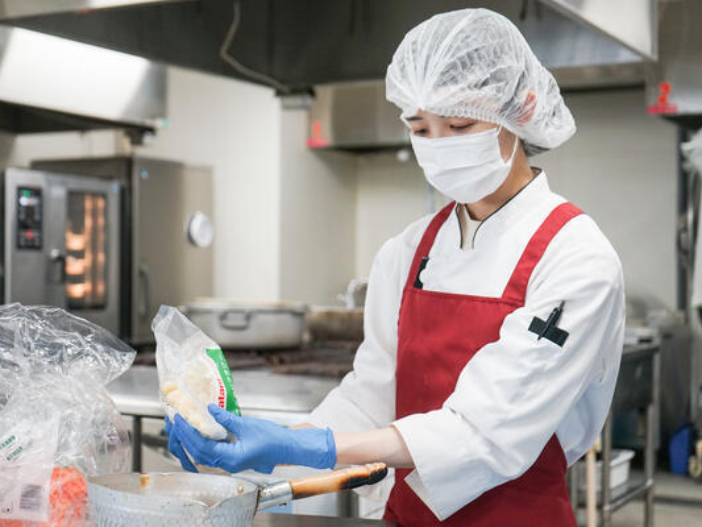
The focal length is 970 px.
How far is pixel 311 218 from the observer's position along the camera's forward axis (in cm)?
646

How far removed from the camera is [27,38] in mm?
4127

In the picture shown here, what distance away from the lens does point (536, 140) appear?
168 centimetres

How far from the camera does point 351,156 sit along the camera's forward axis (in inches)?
271

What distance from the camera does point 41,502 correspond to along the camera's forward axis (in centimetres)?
123

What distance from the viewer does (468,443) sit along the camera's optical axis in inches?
56.1

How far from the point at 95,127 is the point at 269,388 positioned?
2.58 metres

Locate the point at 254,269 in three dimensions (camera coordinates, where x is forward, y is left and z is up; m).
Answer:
(6.27, 0.62, -0.04)

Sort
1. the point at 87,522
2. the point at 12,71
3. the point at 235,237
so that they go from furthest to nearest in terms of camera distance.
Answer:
the point at 235,237
the point at 12,71
the point at 87,522

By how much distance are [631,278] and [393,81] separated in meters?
4.56

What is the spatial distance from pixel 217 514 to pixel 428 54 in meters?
0.83

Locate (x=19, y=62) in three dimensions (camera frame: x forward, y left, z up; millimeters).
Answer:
(4068, 1389, 840)

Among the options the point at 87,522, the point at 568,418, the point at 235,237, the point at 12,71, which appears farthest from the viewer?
the point at 235,237

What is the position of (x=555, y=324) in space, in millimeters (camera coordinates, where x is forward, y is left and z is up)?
(1426, -298, -89)

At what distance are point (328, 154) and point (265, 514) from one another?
5185mm

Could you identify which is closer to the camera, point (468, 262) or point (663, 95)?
point (468, 262)

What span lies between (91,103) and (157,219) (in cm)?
117

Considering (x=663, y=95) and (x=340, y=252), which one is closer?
(x=663, y=95)

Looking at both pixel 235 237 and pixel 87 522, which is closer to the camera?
pixel 87 522

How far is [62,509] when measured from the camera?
1239 millimetres

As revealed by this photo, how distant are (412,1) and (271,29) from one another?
18.0 inches

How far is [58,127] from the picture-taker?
5063mm

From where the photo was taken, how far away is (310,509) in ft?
7.83
